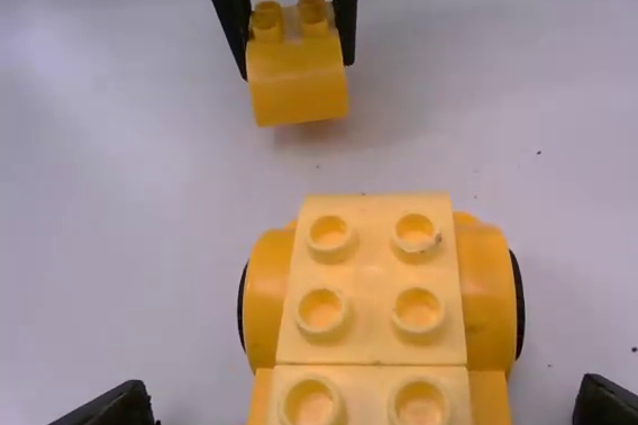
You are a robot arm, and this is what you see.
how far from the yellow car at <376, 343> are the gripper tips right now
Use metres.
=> Close to 0.027 metres.
